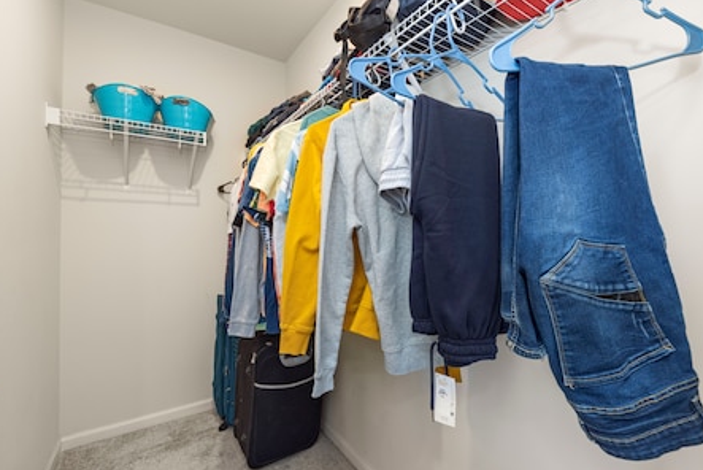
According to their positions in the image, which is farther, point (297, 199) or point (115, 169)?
point (115, 169)

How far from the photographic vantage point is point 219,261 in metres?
2.45

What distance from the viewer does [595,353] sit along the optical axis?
525 mm

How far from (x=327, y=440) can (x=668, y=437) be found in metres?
1.83

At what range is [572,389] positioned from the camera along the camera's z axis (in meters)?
0.55

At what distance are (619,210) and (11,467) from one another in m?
2.00

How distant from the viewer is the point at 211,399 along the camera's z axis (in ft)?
7.75

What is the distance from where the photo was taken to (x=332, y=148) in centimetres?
98

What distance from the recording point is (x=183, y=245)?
2.33 meters

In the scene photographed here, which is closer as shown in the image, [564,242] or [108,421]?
[564,242]

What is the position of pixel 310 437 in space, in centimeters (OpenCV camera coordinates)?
(-23, 115, 190)

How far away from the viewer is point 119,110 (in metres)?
1.88

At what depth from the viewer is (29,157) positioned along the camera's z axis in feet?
4.86

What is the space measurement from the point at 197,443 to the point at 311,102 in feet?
6.42

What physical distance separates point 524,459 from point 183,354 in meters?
2.10

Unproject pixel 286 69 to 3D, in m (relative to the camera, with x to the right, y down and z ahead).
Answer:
(-0.48, -1.22, 2.71)

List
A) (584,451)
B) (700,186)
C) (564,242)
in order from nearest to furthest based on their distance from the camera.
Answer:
(564,242)
(700,186)
(584,451)

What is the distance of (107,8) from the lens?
2.16 meters

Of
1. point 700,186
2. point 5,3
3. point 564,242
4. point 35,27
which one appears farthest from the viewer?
point 35,27

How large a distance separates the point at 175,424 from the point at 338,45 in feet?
8.22

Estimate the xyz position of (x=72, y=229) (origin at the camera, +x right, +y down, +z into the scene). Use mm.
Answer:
(-1570, -18, 2012)

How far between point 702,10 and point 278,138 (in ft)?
3.93
